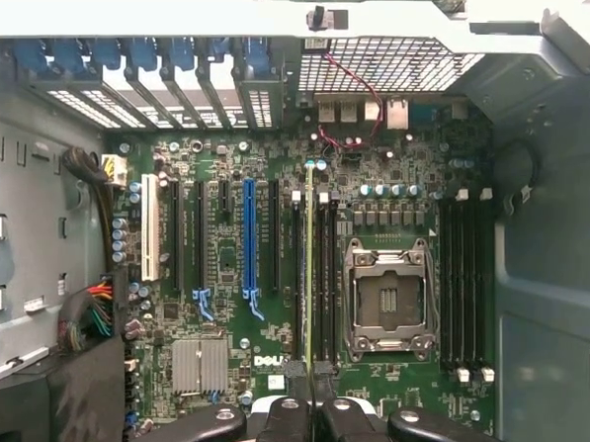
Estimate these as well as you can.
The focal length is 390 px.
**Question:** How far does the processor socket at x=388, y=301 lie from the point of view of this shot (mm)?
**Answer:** Approximately 326 mm

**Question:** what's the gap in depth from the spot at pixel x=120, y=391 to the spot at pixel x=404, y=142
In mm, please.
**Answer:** Approximately 45 mm

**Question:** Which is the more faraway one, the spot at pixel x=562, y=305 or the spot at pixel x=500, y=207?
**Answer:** The spot at pixel x=500, y=207

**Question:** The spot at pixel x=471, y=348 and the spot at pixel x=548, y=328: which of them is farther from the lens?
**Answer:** The spot at pixel x=471, y=348

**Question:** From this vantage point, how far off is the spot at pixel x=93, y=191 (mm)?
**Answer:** Approximately 309 mm

